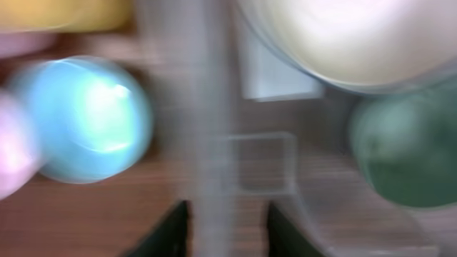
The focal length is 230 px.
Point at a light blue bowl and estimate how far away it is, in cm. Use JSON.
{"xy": [84, 99], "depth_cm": 26.1}
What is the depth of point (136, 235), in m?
0.312
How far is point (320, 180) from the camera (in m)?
0.273
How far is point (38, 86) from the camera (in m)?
0.223
